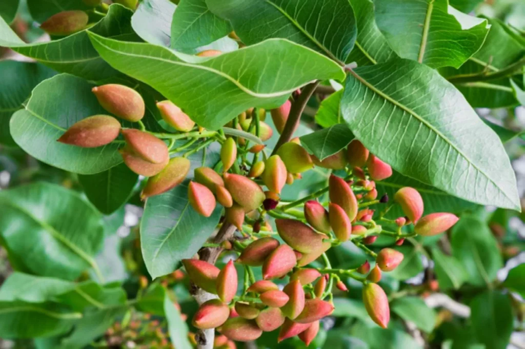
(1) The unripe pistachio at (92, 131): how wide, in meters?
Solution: Just about 0.012 meters.
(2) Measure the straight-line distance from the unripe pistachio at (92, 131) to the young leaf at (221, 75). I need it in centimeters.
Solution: Approximately 6.2 centimeters.
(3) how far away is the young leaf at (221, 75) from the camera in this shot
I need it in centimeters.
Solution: 29.0 centimeters.
